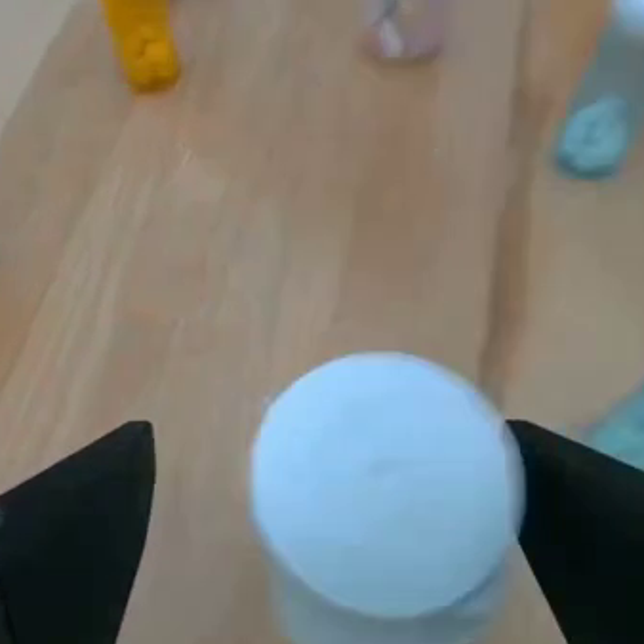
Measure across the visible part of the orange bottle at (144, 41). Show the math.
Physical size ~ 2.1 cm
Opposite edges: (116, 46), (173, 36)
Apparent size = sqrt((173 - 116)**2 + (46 - 36)**2) = 58 px
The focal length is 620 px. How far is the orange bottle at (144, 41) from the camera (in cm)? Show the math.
Distance from the camera = focal length * physical size / apparent size = 620 * 2.1 / 58 = 22.4 cm
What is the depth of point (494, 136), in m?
0.22
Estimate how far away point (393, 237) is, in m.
0.21
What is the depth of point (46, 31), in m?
0.27
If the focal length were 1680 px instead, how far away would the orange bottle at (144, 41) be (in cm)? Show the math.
Distance from the camera = focal length * physical size / apparent size = 1680 * 2.1 / 58 = 60.8 cm
